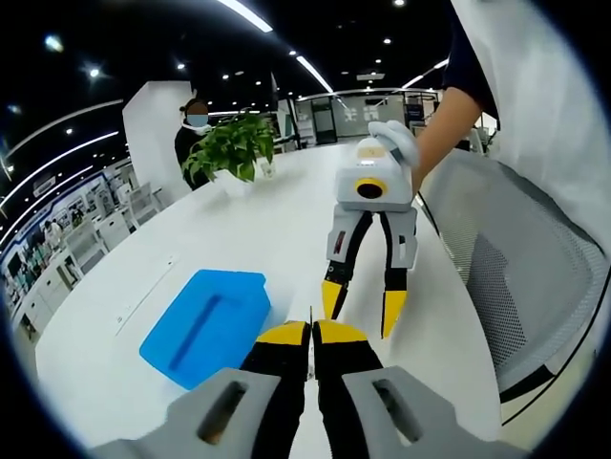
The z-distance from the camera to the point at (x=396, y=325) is 0.20 m.
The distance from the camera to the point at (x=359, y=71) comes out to 4.01 m.
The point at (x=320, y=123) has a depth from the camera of 5.12 m.
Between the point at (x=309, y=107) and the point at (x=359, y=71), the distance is 1.78 m.
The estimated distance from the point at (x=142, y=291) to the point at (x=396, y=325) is 0.48 m.
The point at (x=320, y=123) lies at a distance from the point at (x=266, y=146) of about 5.19 m.
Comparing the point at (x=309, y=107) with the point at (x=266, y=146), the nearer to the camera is the point at (x=266, y=146).
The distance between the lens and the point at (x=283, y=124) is 1.90 m.
